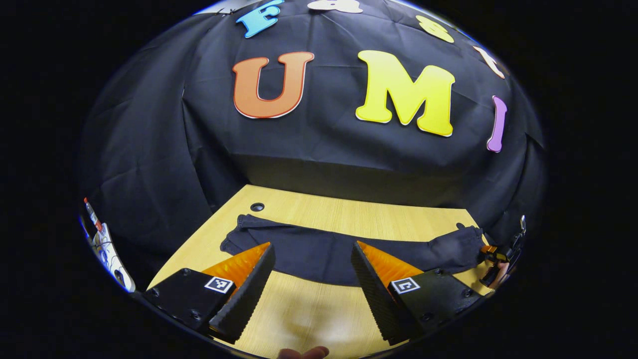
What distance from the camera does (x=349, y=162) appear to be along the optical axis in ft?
1.621

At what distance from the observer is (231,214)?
19.39 inches

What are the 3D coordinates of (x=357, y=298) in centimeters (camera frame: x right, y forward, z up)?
(8.4, 24.7, -27.9)

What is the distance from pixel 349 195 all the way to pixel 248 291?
22.08 inches

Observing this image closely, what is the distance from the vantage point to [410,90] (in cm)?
33.3

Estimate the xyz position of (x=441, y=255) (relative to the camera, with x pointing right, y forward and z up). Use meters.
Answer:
(0.359, 0.310, -0.239)

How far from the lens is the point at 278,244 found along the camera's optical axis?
37.5 centimetres

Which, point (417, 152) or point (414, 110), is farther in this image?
point (417, 152)

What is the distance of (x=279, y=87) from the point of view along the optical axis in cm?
41.2

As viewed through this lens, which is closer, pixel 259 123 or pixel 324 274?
pixel 324 274

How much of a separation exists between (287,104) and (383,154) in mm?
347

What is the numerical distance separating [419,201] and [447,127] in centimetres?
35.0

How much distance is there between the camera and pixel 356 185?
1.822 ft

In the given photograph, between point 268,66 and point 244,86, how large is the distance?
0.392 feet

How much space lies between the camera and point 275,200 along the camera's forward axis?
0.605m

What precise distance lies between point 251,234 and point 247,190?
1.038 feet

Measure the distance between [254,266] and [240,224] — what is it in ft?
1.206

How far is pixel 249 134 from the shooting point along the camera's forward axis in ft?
1.649

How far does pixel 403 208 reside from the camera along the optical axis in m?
0.582

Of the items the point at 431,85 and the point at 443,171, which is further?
the point at 443,171

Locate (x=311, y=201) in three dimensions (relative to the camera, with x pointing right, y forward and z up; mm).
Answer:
(-24, 615, -81)
